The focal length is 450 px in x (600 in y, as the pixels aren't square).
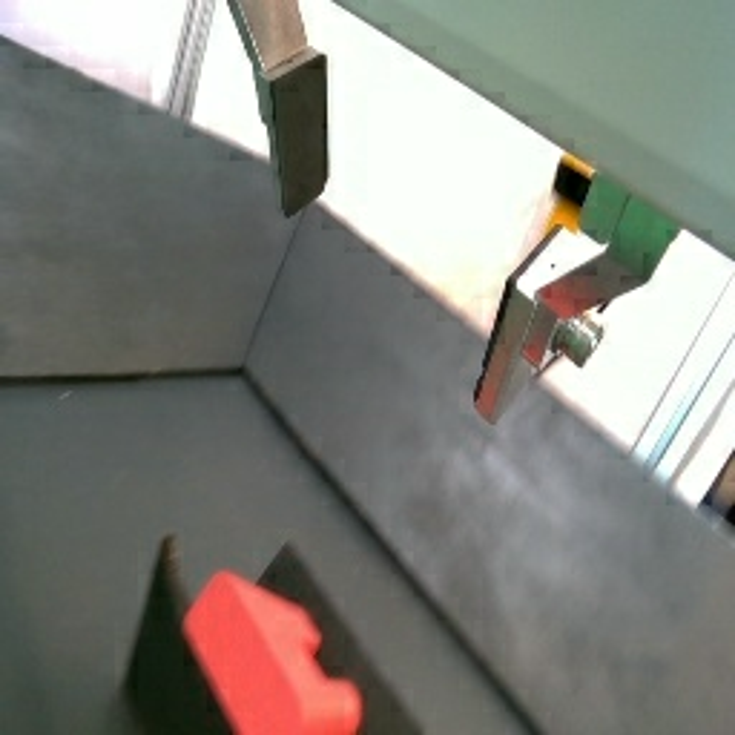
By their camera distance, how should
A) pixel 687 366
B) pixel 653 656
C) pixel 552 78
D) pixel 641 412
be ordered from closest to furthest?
pixel 552 78 < pixel 653 656 < pixel 687 366 < pixel 641 412

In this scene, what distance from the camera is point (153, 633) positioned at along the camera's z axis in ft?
0.693

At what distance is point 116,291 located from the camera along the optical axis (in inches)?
15.71

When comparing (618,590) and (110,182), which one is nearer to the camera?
(618,590)

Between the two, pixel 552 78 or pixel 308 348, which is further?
pixel 308 348

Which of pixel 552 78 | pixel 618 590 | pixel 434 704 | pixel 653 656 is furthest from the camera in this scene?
pixel 618 590

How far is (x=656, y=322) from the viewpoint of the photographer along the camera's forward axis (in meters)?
0.477

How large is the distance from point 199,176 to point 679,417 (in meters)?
0.526

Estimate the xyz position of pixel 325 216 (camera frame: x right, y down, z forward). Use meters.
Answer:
(-0.043, -0.153, 0.595)

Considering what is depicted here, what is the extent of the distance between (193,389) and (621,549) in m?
0.405

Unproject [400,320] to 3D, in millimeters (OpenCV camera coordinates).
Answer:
(47, -43, 507)

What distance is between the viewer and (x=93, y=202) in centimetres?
39.0

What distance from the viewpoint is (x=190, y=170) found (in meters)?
0.474

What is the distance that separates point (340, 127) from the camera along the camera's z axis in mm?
682

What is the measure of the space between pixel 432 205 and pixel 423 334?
0.587ft

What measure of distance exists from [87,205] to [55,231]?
0.110ft

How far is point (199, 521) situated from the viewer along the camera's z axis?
1.085 ft

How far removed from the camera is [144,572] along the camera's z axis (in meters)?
0.279

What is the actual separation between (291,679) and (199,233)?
38.7cm

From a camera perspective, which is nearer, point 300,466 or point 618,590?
point 618,590

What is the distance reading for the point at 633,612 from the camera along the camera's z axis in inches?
13.96

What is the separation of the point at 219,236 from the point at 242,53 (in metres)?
0.484

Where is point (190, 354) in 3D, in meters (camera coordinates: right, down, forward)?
(-0.170, -0.012, 0.453)
